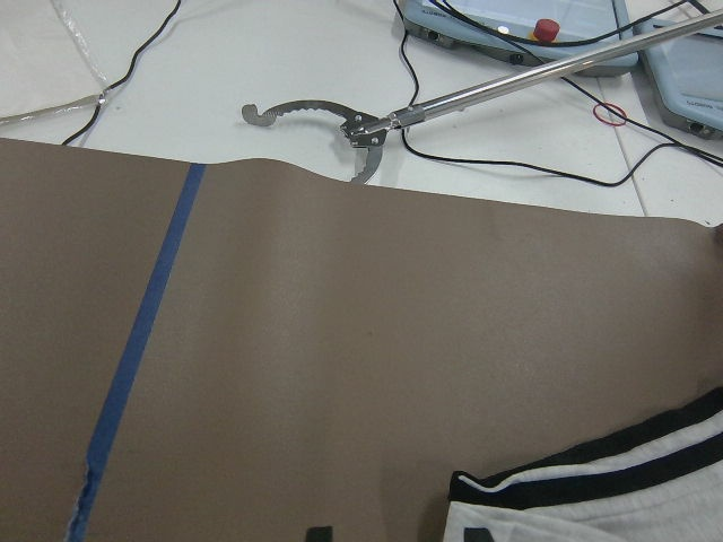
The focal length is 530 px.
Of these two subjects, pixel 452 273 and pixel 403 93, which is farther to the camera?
pixel 403 93

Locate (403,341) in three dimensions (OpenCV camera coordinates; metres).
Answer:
(0.023, 0.038, 0.292)

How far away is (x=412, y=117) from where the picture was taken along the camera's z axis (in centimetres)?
53.6

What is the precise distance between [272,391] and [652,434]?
200mm

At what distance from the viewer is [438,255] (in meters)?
0.333

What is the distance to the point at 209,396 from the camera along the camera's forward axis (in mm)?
260

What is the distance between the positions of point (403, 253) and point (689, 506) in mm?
199

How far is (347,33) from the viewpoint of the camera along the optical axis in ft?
2.203

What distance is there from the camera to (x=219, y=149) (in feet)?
1.719

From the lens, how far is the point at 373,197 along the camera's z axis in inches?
14.01

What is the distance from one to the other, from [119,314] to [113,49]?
1.463ft

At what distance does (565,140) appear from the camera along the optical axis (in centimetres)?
59.5

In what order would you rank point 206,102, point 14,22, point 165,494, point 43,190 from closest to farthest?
point 165,494 < point 43,190 < point 206,102 < point 14,22

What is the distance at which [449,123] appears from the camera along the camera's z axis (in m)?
0.588

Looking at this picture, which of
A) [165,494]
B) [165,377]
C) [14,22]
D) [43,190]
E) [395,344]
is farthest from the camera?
[14,22]

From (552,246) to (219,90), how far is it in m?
0.406

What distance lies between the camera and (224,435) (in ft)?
0.820

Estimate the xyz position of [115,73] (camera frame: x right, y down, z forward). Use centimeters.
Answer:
(-26.8, -21.8, 57.0)

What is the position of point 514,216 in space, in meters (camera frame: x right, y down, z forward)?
(0.105, -0.040, 0.361)

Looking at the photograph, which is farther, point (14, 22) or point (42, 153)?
point (14, 22)

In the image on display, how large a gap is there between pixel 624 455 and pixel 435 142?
38.3 cm

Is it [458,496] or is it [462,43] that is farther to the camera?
[462,43]

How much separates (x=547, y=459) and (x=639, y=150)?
467mm
